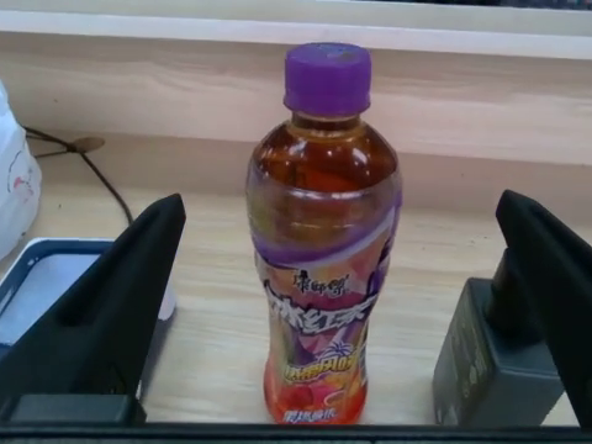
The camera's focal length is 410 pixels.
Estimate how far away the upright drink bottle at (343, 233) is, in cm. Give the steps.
Real size ≈ 5.5 cm
Edges: (250, 233), (395, 233)
Size in the image = 395 − 250 = 145 px
Distance from the camera = focal length × real size / size in the image = 410 × 5.5 / 145 = 15.6 cm
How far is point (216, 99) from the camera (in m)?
0.54
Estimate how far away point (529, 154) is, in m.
0.53
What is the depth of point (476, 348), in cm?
19.4
